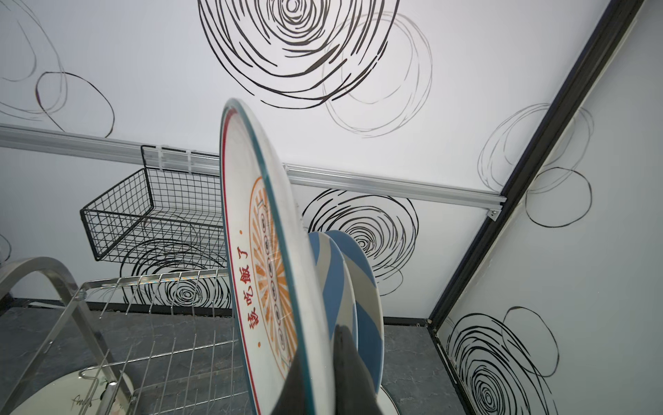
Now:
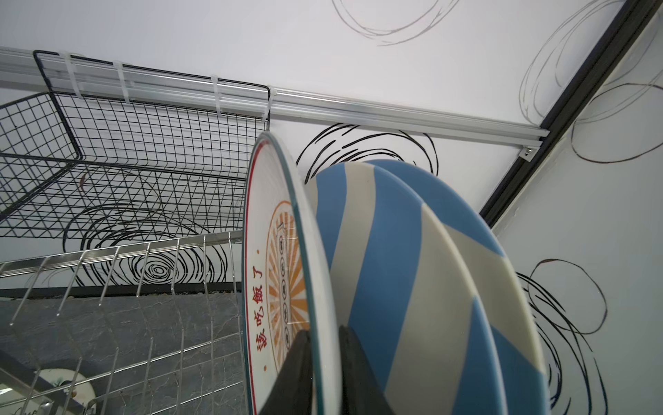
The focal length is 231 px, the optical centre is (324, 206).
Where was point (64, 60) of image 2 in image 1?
[157, 150]
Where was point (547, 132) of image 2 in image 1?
[505, 199]
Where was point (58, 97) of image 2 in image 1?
[148, 170]
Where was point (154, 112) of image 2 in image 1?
[205, 180]
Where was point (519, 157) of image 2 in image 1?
[487, 216]
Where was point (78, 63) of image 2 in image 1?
[165, 152]
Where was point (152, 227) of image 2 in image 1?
[188, 258]
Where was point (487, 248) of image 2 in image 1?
[371, 286]
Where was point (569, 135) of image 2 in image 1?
[523, 202]
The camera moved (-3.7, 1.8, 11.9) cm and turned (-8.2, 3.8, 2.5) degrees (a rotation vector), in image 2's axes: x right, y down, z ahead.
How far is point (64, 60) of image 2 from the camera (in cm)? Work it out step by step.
Same point in image 1: (157, 150)
Lens distortion: small, but non-square pixels can throw off triangulation
Estimated depth ≈ 26.3 cm
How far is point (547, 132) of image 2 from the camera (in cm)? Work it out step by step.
Same point in image 1: (505, 199)
Lens distortion: small
Without the rotation = (505, 199) rotated by (8.2, -3.8, -2.5) degrees = (483, 159)
Disparity in x = 483 - 547 = -64 px
Pixels from centre = 483 - 324 = 159 px
Depth = (focal length * move right - pixels from centre * move ahead) / disparity = (231 * (-3.7) - 159 * 11.9) / (-64) = (-854.7 - 1892.1) / (-64) = -2746.8 / (-64) = 42.9 cm
